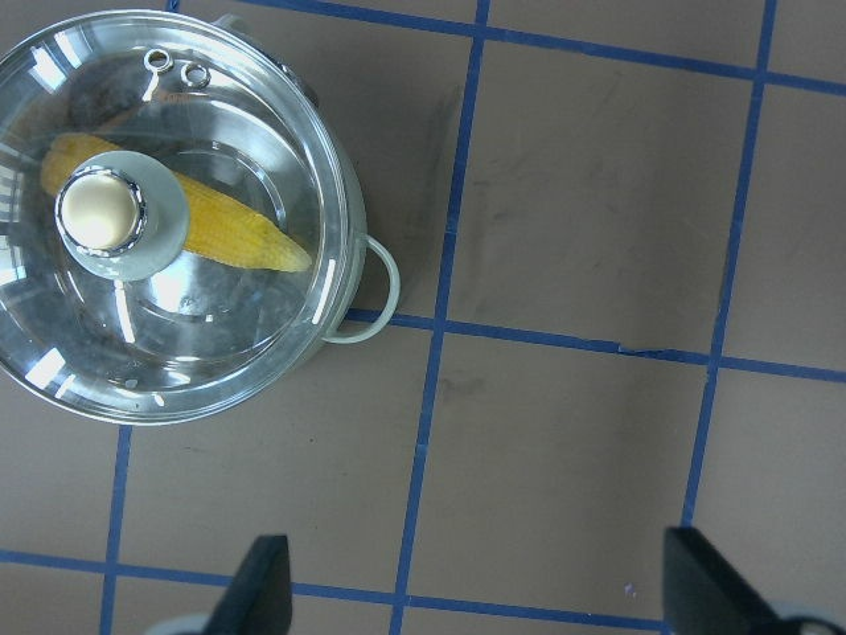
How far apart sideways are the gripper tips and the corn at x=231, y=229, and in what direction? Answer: Left by 14.2 centimetres
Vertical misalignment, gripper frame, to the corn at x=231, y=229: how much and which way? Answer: Up by 9.4 centimetres
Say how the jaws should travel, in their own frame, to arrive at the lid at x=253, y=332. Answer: Left by 13.2 centimetres, up by 2.4 centimetres, forward by 26.6 centimetres
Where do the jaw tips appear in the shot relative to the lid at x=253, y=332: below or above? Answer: Below
